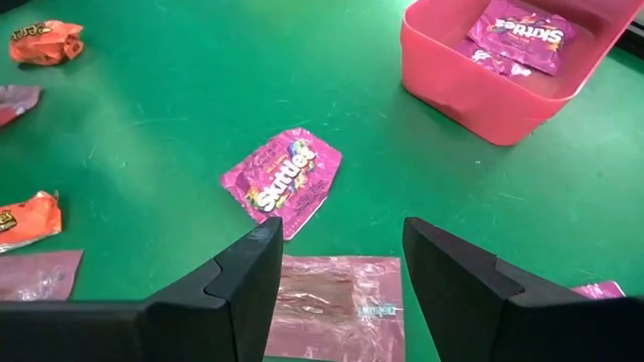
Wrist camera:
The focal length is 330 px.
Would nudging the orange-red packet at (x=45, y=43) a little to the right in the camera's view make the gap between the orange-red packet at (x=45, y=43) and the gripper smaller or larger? smaller
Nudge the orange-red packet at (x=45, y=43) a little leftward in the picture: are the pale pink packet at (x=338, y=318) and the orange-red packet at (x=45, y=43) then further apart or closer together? further apart
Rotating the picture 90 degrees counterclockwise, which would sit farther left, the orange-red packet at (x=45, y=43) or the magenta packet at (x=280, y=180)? the orange-red packet
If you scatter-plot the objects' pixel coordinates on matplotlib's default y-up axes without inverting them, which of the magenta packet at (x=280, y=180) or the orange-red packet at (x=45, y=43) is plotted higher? the magenta packet
